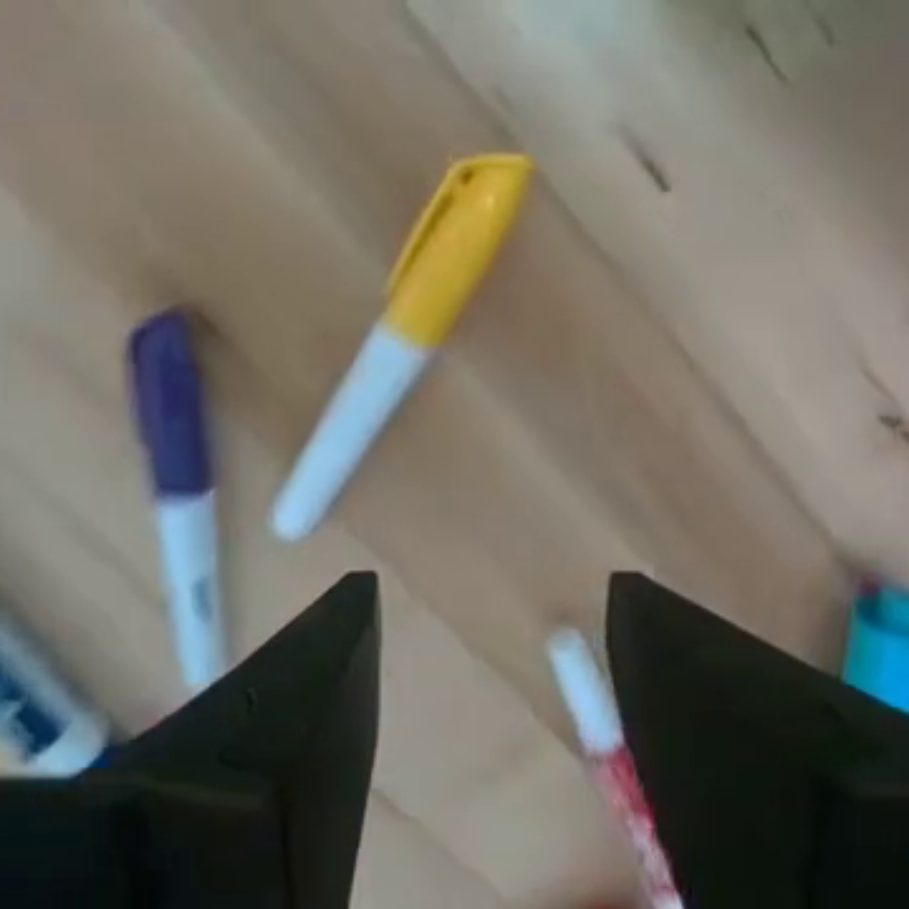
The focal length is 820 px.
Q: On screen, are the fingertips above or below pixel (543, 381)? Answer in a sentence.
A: The fingertips appear below pixel (543, 381) in the image.
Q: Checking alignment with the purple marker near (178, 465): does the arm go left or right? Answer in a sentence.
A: In this image, the purple marker near (178, 465) sits on the gripper's left.
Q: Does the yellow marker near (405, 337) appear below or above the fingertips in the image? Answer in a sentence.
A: The yellow marker near (405, 337) appears above the fingertips in the image.
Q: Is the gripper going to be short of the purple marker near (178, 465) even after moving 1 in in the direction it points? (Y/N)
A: Y
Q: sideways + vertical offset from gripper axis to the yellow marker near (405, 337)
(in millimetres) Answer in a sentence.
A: To center the yellow marker near (405, 337) on the tool axis, the gripper moves 12 mm to the left and 23 mm up.
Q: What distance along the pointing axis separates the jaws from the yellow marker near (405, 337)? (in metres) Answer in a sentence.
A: Moving straight along its axis, the tool tip reaches the level of the yellow marker near (405, 337) after 0.06 m.
